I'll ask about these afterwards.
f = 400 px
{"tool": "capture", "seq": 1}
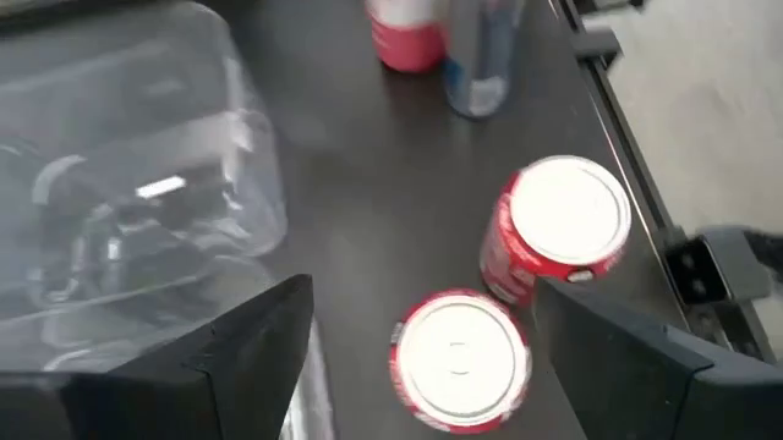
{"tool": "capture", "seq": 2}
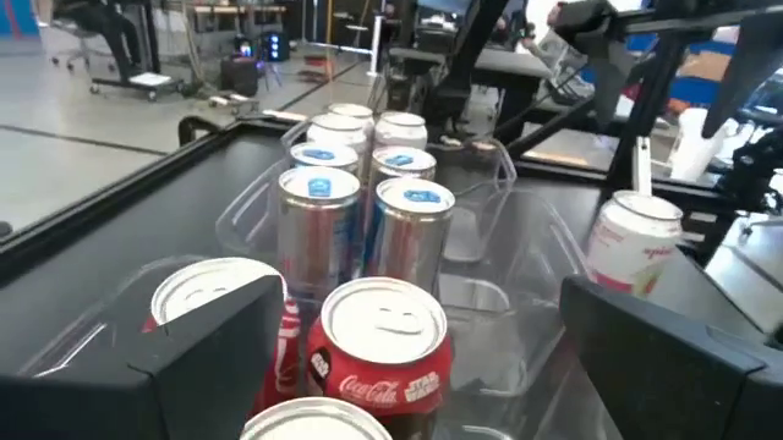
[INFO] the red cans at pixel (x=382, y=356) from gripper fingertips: 5.5 centimetres
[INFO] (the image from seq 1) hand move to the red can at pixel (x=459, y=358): 1.6 centimetres to the right, 5.0 centimetres down and 3.5 centimetres forward
